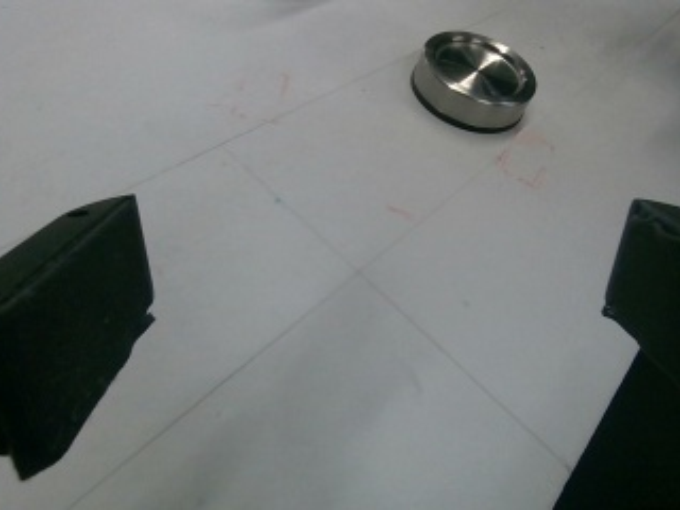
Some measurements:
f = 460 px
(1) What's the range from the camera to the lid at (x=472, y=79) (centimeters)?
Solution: I'd estimate 26.2 centimeters.
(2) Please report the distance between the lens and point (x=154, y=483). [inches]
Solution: The camera is 5.4 inches from point (x=154, y=483).
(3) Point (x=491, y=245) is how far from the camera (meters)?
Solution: Roughly 0.218 meters.
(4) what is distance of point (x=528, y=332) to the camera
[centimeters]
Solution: Somewhere near 19.3 centimeters.
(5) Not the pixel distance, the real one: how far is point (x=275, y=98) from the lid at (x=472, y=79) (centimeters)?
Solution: My estimate is 11.3 centimeters.
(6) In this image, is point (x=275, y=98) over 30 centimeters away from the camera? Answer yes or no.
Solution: no
